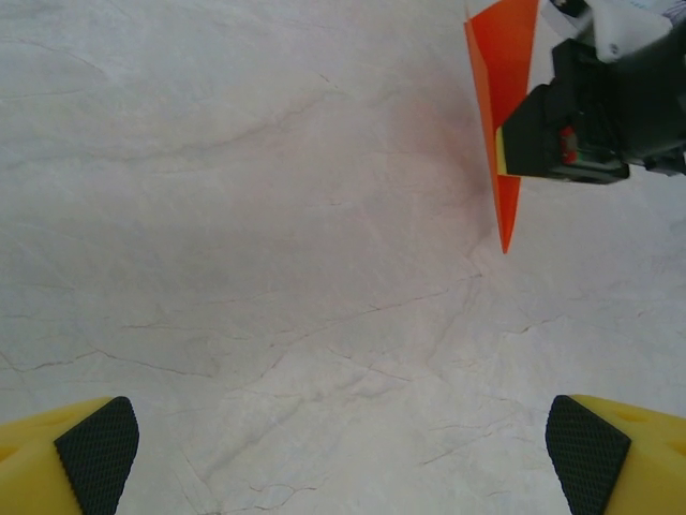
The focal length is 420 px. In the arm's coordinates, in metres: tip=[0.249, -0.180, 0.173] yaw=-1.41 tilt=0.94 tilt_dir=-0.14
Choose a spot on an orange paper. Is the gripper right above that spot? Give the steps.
Orange paper: at (498, 32)
Spot straight below the gripper: (227, 437)
Error right in the image: about 0.160 m
Error up in the image: about 0.281 m
Image right, in the arm's axes = (cos(yaw), sin(yaw)) = (cos(-1.41), sin(-1.41)) = (0.160, -0.987)
Image up, in the arm's axes = (-sin(yaw), cos(yaw)) = (0.987, 0.160)
Move = error right * image right + error up * image up = 0.160 * (0.160, -0.987) + 0.281 * (0.987, 0.160) = (0.303, -0.113) m
Target = tip + move = (0.249, -0.180) + (0.303, -0.113) = (0.552, -0.293) m
Distance to move = sqrt(0.303^2 + (-0.113)^2) = 0.323 m
Lined up (within 0.02 m)? 0.323 >= 0.02, so no
